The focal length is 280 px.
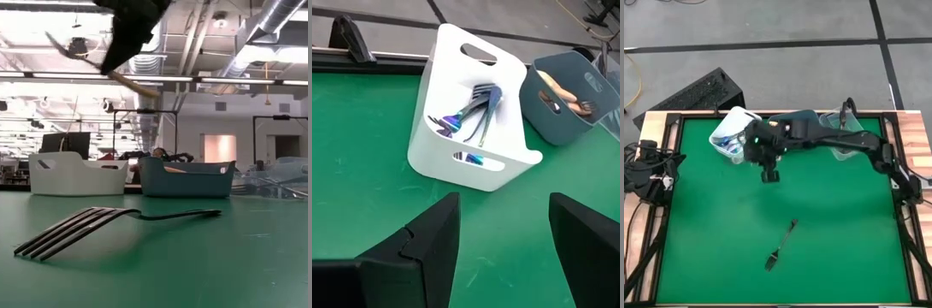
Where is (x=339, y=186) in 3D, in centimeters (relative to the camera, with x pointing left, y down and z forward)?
(12.1, 3.1, 27.1)

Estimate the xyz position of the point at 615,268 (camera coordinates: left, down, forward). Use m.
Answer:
(-0.034, 0.026, 0.062)

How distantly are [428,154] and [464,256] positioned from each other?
11.2 centimetres

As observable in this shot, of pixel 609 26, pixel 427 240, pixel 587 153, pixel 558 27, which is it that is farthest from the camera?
pixel 609 26

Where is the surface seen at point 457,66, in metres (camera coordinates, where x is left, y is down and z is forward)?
(0.011, -0.124, 0.393)

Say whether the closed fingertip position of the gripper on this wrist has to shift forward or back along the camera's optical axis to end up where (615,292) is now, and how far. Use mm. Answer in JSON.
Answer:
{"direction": "back", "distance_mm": 47}

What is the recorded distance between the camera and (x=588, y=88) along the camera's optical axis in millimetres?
551

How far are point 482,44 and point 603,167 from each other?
1.042 feet

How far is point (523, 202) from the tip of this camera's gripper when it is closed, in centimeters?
26.9

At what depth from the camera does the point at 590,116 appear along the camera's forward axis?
1.771 feet

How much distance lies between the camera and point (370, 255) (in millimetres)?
61

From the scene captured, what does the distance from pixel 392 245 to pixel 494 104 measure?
0.366 m

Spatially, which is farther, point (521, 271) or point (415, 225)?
point (521, 271)

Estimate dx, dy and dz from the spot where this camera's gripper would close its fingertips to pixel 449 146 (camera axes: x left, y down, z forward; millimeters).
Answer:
(30, -27, 157)

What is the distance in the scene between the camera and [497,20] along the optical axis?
8.702 feet

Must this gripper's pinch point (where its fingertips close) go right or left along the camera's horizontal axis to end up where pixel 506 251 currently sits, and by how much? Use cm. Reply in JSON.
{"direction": "right", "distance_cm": 3.1}

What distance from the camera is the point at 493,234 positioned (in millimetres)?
317

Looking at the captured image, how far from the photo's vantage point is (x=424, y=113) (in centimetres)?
25.7

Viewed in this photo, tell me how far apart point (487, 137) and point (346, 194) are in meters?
0.193

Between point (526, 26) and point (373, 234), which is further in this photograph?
point (526, 26)

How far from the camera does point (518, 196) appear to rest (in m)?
0.369

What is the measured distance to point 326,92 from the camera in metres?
0.324

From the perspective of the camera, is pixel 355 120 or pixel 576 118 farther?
pixel 576 118

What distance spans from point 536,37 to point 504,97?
2.812m

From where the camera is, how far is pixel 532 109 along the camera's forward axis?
1.481 feet

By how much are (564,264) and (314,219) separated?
0.226m

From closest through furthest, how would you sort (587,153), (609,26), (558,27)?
(587,153) < (558,27) < (609,26)
